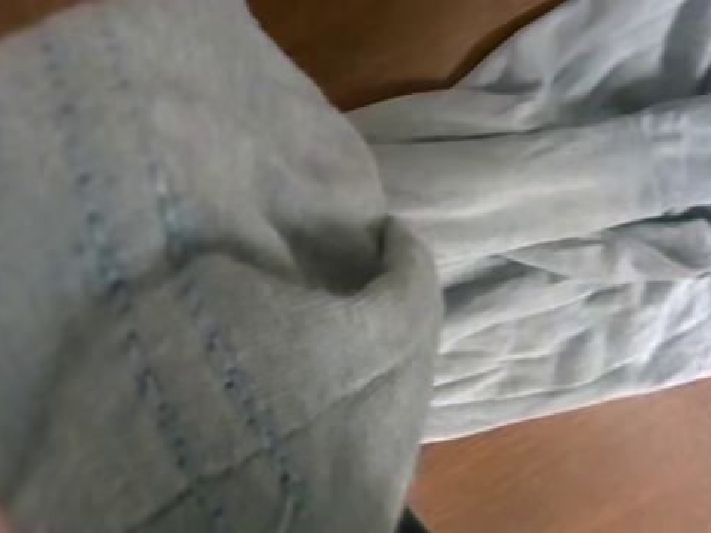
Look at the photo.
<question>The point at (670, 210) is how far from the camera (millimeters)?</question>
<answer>213 millimeters</answer>
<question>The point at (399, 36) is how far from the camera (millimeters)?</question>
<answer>177 millimeters</answer>
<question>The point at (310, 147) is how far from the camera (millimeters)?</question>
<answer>167 millimeters</answer>
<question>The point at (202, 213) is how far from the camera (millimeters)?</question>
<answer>131 millimeters</answer>
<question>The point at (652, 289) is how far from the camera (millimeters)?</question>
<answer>239 millimeters</answer>
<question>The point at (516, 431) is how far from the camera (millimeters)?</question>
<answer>259 millimeters</answer>
